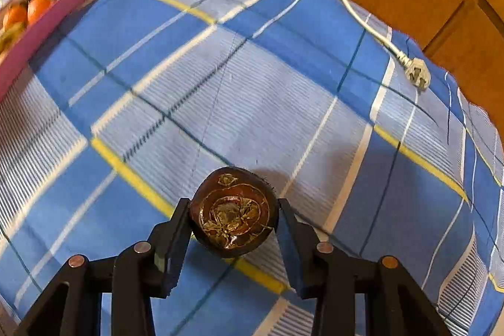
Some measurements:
Q1. please estimate depth for the loose plug
Report lengths in millimeters. Leave out the unit.
A1. 197

Q2. how wide the dark fruit is in millimeters? Leave out the unit.
A2. 41

Q3. What's the depth of the dark fruit in this frame in millimeters? Leave out the unit.
A3. 102

